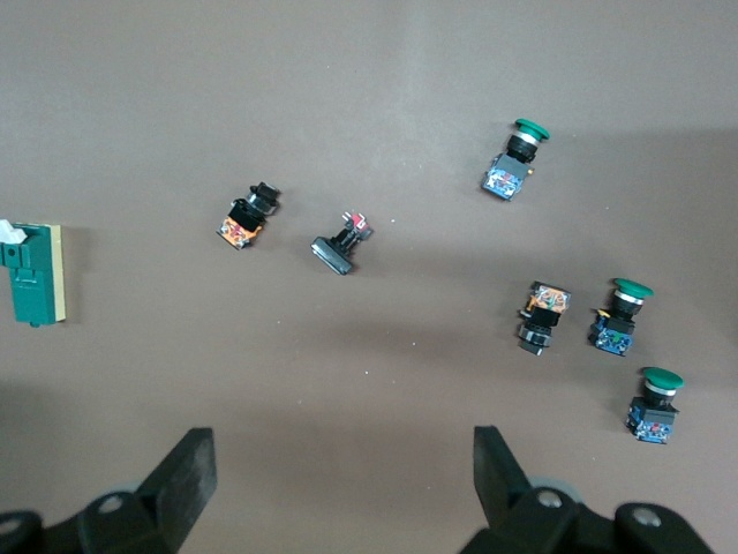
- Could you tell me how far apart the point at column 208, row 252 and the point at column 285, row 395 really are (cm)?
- 19.9 centimetres
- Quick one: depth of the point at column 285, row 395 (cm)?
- 55.6 centimetres
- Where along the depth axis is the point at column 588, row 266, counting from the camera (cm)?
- 49.0 centimetres
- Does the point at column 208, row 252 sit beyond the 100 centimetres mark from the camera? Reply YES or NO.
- NO
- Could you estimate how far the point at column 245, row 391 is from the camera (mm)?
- 561 millimetres
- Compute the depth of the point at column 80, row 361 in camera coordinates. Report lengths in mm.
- 577 millimetres
